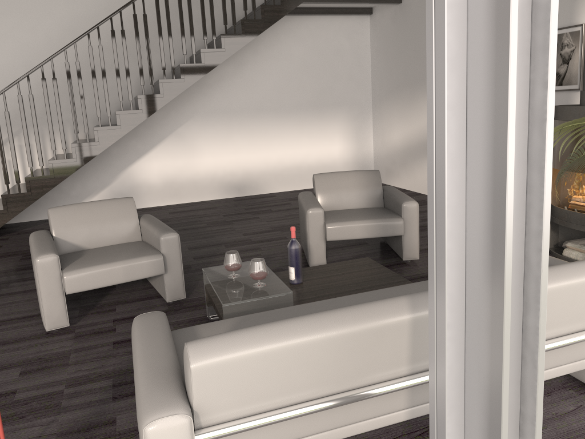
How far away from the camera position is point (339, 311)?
1.65m

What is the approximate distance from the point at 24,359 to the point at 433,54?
2.93 m

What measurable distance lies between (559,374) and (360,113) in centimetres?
657

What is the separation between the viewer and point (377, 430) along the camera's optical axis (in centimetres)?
216

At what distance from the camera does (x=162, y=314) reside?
2167 millimetres

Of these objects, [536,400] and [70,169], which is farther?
[70,169]

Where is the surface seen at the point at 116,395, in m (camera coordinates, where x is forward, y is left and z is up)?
(2.54, 0.88, -0.98)

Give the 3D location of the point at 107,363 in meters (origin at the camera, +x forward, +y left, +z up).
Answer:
(2.88, 1.05, -0.93)

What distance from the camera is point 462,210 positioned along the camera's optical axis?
117 centimetres

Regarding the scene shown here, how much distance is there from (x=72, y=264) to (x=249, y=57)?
16.4 ft

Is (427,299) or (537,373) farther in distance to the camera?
(427,299)

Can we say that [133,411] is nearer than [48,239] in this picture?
Yes

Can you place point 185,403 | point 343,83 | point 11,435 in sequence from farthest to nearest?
point 343,83
point 11,435
point 185,403

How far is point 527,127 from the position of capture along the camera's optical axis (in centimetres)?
109

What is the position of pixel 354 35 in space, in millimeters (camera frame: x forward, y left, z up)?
(8073, -989, 2626)

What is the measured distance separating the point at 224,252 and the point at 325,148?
3769 mm

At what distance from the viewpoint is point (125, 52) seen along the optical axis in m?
6.11

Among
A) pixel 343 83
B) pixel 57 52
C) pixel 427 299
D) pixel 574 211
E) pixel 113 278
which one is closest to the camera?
pixel 427 299

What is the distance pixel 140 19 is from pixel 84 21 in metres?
0.74

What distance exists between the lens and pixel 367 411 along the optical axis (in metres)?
1.81

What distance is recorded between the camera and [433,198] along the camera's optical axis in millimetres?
1197

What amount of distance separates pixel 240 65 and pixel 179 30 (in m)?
1.00

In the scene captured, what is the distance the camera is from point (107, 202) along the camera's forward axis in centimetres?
402
